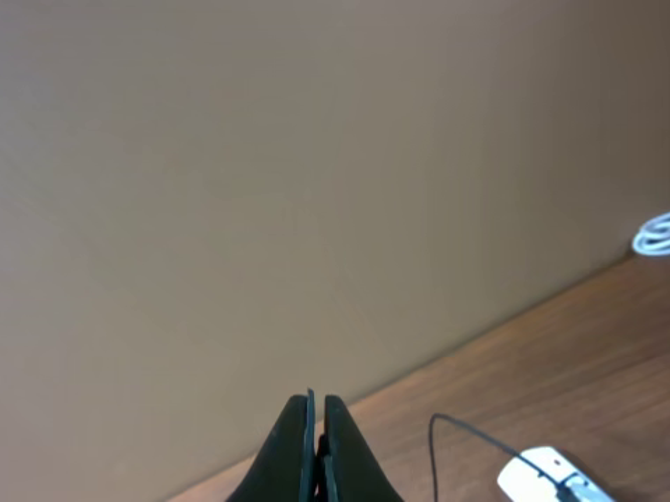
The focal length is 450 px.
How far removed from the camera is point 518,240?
559 mm

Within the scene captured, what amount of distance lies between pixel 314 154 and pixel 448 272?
23.4 centimetres

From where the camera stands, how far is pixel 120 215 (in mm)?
435

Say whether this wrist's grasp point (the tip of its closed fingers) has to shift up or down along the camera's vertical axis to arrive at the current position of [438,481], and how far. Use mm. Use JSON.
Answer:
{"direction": "down", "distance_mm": 227}

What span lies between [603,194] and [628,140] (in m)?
0.067

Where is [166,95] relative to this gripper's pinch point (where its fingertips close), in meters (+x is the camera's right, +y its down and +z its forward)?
(-0.142, -0.170, 0.292)

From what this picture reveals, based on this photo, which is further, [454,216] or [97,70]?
[454,216]

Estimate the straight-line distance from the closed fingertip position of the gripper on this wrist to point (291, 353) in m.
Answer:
0.501

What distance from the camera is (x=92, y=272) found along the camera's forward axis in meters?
0.463

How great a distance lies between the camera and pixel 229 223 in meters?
0.464

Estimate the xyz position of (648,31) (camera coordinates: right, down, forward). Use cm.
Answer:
(30.6, -21.5, 45.0)

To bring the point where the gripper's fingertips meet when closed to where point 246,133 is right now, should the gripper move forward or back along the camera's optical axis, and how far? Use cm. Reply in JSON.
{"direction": "forward", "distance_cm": 32.3}

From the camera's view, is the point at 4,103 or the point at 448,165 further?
the point at 448,165

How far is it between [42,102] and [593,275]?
0.653 metres

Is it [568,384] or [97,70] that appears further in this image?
[568,384]

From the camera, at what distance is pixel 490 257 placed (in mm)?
564

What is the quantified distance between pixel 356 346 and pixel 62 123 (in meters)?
0.417

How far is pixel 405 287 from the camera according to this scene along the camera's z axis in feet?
1.843

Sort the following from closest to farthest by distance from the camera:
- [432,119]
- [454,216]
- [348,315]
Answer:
[432,119], [454,216], [348,315]

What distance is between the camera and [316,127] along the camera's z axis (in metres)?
0.430

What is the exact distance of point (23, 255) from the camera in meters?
0.436

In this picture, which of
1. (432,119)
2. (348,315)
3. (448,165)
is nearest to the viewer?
(432,119)

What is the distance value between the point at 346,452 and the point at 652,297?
0.607 m

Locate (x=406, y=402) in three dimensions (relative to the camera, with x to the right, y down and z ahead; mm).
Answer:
(96, 203, 610)

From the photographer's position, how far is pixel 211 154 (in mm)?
422

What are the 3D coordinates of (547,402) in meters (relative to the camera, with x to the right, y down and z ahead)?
(0.240, 0.171, 0.520)

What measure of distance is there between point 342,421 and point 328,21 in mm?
380
